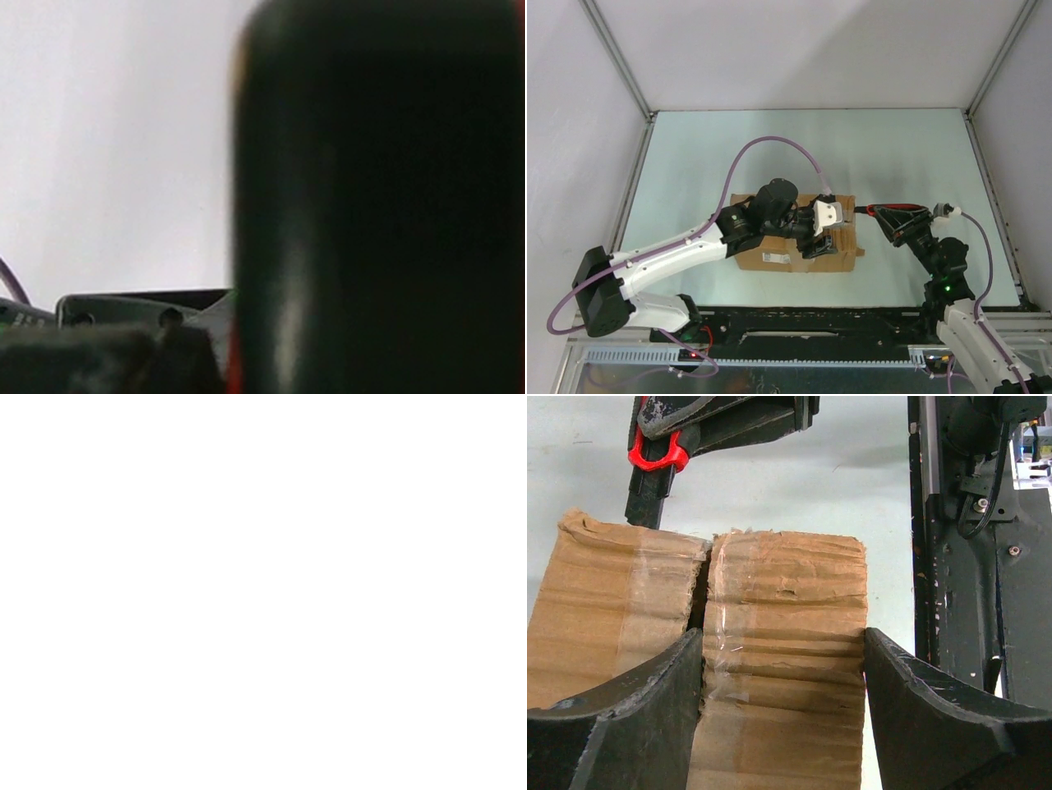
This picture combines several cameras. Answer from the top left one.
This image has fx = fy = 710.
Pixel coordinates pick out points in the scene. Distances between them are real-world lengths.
Determine the distance from point (x=190, y=127) to point (x=100, y=230). No need to be exact.
around 17 cm
Determine the distance from the knife at (x=399, y=217) to point (x=202, y=232). No need to be exact.
around 91 cm
Determine the distance from point (x=220, y=184) to point (x=491, y=230). No need to be exact.
around 91 cm
Determine the distance from point (x=220, y=102) to point (x=114, y=109). No need to be exact.
around 14 cm
Which one is deeper in the image, the knife at (x=399, y=217) or point (x=202, y=232)?
point (x=202, y=232)
Let me know the depth of point (x=220, y=102). No need to be exact.
around 95 cm
depth of point (x=114, y=109)
No need to be exact.
around 98 cm
